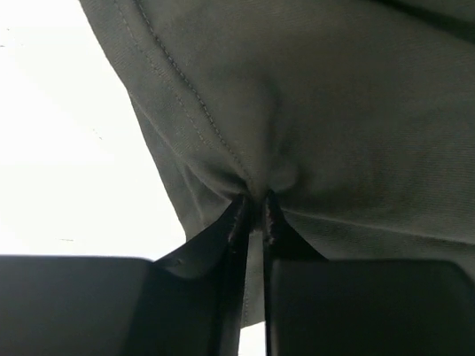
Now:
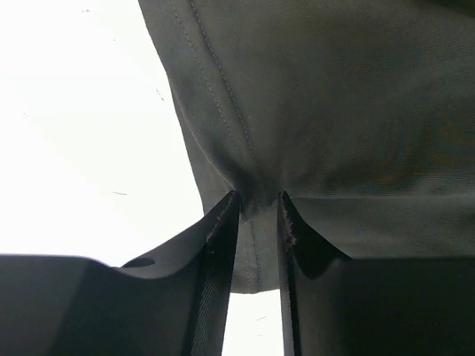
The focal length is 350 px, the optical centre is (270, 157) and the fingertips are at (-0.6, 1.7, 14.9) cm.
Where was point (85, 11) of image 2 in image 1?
[0, 47]
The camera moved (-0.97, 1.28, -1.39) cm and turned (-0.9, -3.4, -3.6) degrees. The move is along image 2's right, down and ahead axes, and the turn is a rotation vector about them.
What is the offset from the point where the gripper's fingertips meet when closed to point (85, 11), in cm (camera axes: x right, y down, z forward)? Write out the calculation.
In image 1: (0, 47)
Lens distortion: small
Without the rotation = (0, 47) rotated by (0.9, 3.4, 3.6) degrees = (38, 30)
Parallax in x = 38 - 85 = -47 px
Pixels from centre = 38 - 270 = -232 px
Depth = (focal length * move right - pixels from centre * move ahead) / parallax = (350 * (-0.97) - (-232) * (-1.39)) / (-47) = (-339.5 - 322.48) / (-47) = -661.98 / (-47) = 14.1 cm
Right of the camera: about -7.6 cm
Down from the camera: about -6.0 cm
From the fingertips = (right, down, depth) - fingertips = (-7.6, -6.0, 14.1) - (-0.6, 1.7, 14.9) = (-7.0, -7.7, -0.8) cm
Is that point where the fingertips would close? no
